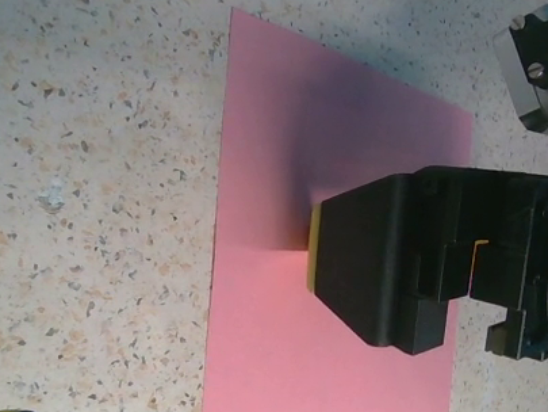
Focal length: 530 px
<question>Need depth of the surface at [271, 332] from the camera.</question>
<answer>~222 millimeters.</answer>
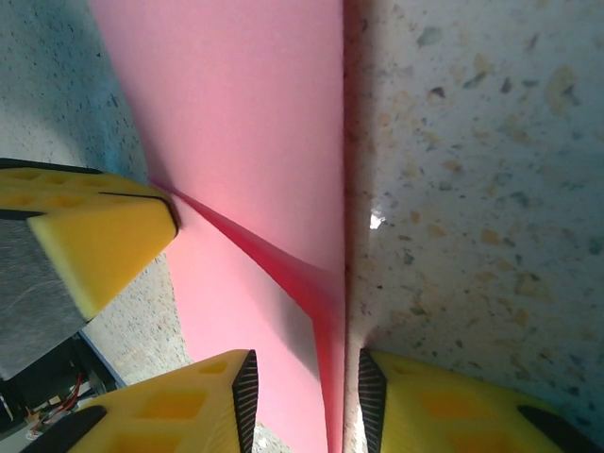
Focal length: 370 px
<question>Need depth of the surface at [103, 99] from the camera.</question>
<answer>~143 millimeters.</answer>
